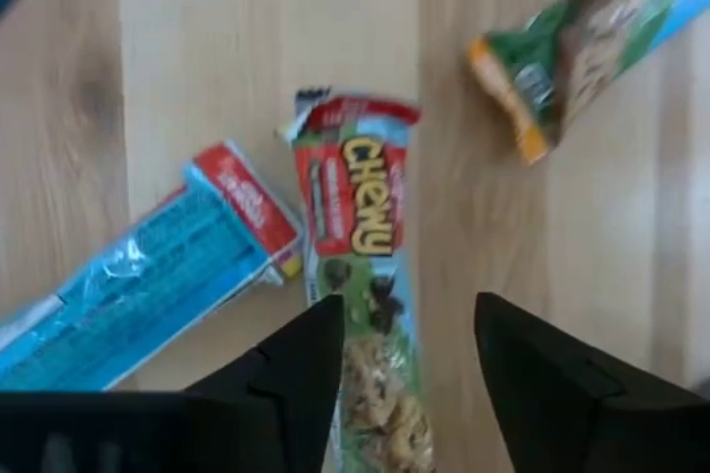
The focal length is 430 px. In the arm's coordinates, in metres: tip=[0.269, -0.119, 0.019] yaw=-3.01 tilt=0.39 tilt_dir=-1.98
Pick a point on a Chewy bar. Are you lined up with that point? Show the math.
Chewy bar: at (359, 275)
Where the gripper would land: (405, 310)
Gap right in the picture ≈ -0.013 m
Gap up in the picture ≈ 0.011 m
Picture right, in the arm's axes = (cos(yaw), sin(yaw)) = (cos(-3.01), sin(-3.01)) = (-0.991, -0.131)
Picture up, in the arm's axes = (-sin(yaw), cos(yaw)) = (0.131, -0.991)
Move = gap right · picture right + gap up · picture up = -0.013 · (-0.991, -0.131) + 0.011 · (0.131, -0.991) = (0.014, -0.009) m
New position = tip + move = (0.269, -0.119) + (0.014, -0.009) = (0.283, -0.128) m
Distance to move = √(0.014² + (-0.009)²) = 0.017 m
Lined up (within 0.02 m)? 0.017 < 0.02, so yes
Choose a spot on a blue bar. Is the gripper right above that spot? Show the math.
Blue bar: at (149, 296)
Where the gripper would land: (405, 310)
Gap right in the picture ≈ -0.066 m
Gap up in the picture ≈ 0.006 m
Picture right, in the arm's axes = (cos(yaw), sin(yaw)) = (cos(-3.01), sin(-3.01)) = (-0.991, -0.131)
Picture up, in the arm's axes = (-sin(yaw), cos(yaw)) = (0.131, -0.991)
Move = gap right · picture right + gap up · picture up = -0.066 · (-0.991, -0.131) + 0.006 · (0.131, -0.991) = (0.066, 0.003) m
New position = tip + move = (0.269, -0.119) + (0.066, 0.003) = (0.335, -0.116) m
Distance to move = √(0.066² + 0.003²) = 0.066 m
Lined up (within 0.02 m)? 0.066 ≥ 0.02, so no
